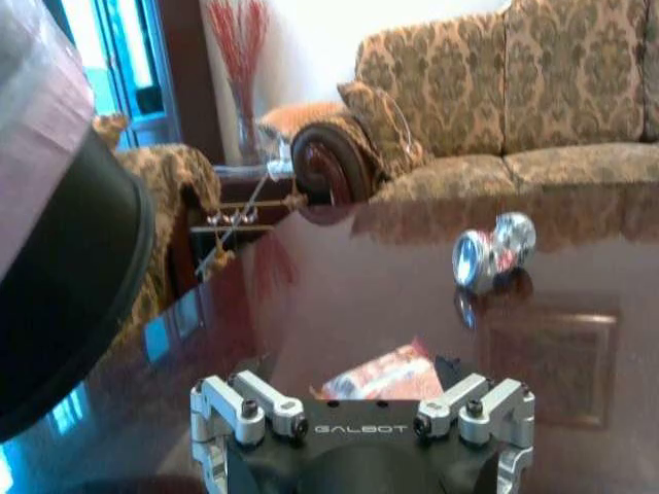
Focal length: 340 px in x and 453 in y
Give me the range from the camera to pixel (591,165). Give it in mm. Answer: 1057 mm
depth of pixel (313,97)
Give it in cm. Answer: 220 cm
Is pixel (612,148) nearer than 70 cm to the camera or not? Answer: no
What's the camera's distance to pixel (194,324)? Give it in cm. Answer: 44 cm
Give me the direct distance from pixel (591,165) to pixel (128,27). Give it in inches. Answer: 100 in
